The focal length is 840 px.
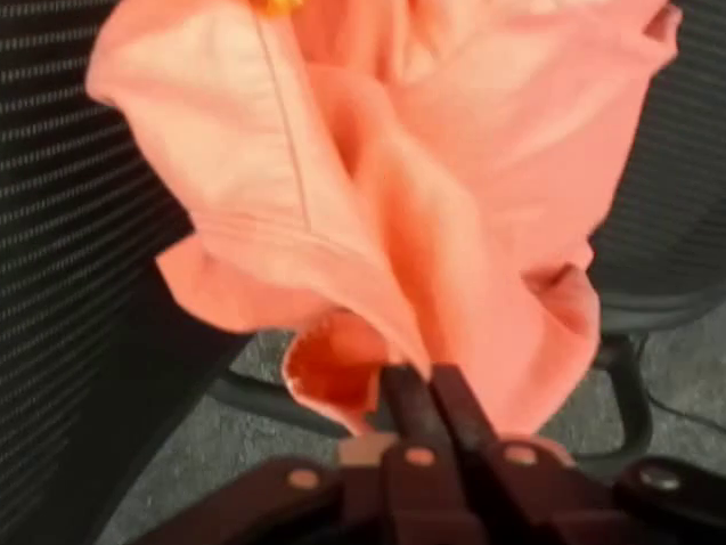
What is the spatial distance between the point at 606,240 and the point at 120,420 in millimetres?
500

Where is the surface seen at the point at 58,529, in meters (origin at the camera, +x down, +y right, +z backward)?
(0.125, -0.147, -0.385)

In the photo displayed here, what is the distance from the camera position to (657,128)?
0.717 metres

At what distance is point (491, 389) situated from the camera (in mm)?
184

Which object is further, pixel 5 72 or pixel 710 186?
pixel 710 186

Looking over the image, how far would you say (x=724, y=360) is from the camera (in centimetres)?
146.8

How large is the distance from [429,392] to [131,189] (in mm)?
222

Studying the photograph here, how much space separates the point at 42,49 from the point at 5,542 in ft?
0.712

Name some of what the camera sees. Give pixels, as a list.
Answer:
- shirt [484, 157]

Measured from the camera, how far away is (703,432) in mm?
1551

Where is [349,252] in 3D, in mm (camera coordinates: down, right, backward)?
(-4, -3, -166)

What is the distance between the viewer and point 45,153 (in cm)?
28.0

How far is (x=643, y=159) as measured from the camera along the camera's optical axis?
2.396ft

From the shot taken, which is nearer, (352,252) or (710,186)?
(352,252)

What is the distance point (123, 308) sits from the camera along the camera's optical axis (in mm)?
374

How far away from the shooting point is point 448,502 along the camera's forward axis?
0.115m

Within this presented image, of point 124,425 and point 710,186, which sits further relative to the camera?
point 710,186
